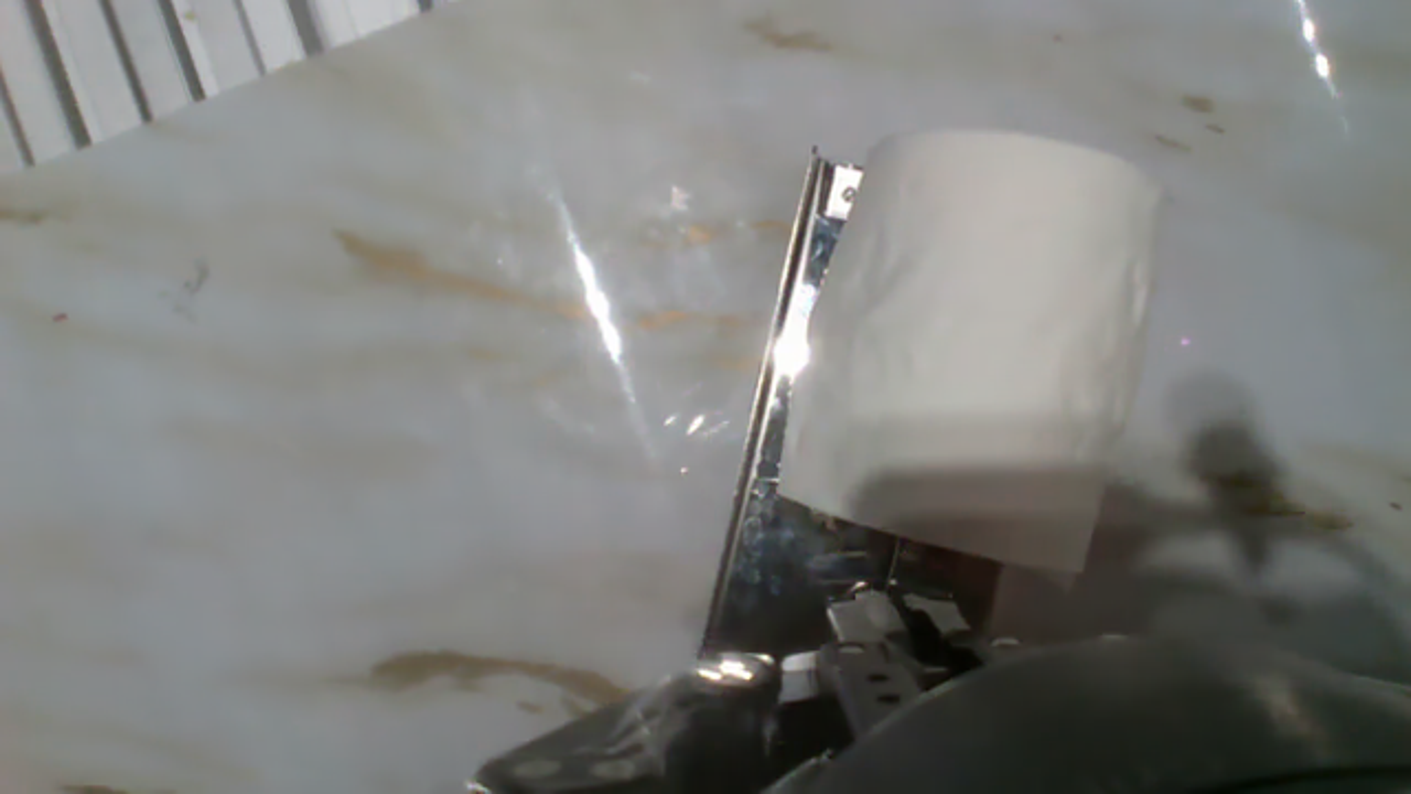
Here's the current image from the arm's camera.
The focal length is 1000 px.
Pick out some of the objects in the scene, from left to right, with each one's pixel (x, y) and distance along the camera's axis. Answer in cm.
white slatted panel: [71, 71], 36.4 cm
white toilet paper roll: [968, 380], 25.3 cm

